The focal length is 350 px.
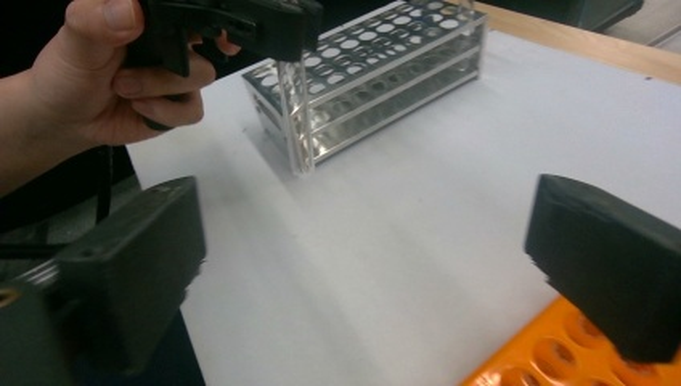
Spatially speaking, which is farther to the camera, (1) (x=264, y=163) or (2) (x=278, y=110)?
(1) (x=264, y=163)

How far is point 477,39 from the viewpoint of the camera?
37.2cm

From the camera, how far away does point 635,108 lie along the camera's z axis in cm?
33.3

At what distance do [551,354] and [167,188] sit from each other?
183 mm

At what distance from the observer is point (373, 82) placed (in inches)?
13.57

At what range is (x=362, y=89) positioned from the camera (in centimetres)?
34.1

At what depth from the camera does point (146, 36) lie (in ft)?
0.649

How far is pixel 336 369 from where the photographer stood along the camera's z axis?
22.3 cm

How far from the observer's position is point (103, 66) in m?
0.200

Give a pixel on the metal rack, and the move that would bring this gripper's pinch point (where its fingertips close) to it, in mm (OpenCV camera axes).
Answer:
(386, 55), offset (36, -138, 223)

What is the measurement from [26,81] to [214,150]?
192 millimetres

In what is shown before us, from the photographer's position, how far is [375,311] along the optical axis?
0.243 m

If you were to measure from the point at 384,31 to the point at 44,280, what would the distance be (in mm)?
379

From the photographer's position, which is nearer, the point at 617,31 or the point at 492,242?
the point at 492,242

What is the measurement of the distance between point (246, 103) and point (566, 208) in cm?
43.3

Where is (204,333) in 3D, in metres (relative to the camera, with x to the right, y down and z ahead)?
(-0.099, 0.103, 0.254)

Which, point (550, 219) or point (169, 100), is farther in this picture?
point (169, 100)

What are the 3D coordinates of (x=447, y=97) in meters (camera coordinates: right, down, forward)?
(0.121, -0.107, 0.393)
